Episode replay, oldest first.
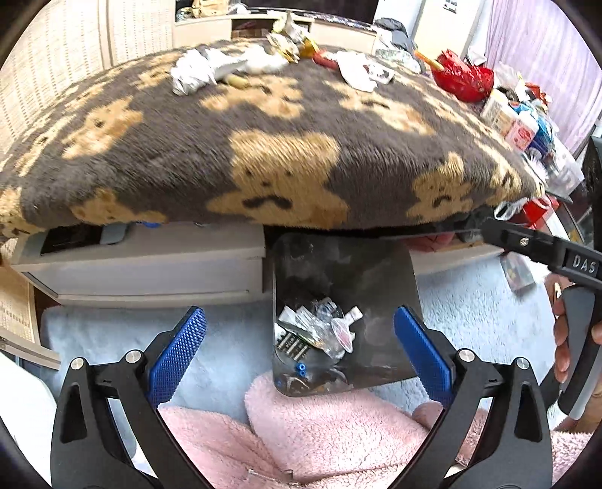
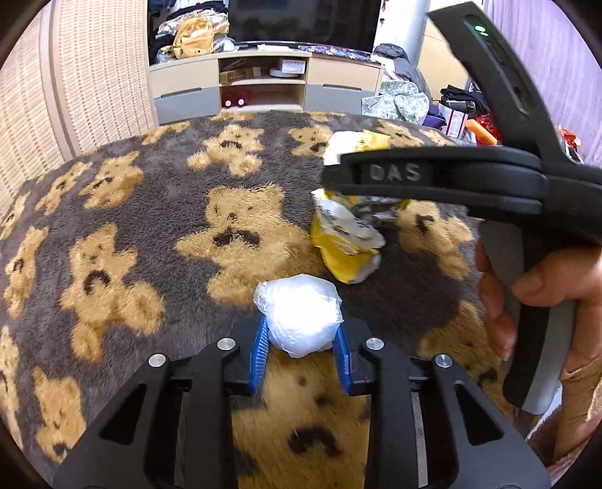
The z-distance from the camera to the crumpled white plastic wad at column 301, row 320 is 97 mm.
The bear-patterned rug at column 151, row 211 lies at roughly 185 mm from the camera.
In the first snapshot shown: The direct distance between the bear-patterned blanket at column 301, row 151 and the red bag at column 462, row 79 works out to 613 mm.
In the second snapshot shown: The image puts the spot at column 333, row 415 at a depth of 101 mm.
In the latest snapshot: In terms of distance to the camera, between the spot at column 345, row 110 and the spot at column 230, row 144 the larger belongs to the spot at column 345, row 110.
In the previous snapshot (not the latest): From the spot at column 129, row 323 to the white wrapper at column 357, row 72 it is 639 mm.
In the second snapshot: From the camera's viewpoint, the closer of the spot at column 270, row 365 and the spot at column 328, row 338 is the spot at column 328, row 338.
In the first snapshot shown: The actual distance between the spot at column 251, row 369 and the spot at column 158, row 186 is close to 389 mm.
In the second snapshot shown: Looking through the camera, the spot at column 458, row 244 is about 193 mm away.
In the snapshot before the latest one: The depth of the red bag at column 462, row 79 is 387 mm.
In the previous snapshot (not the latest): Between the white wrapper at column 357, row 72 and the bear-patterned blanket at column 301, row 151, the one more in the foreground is the bear-patterned blanket.
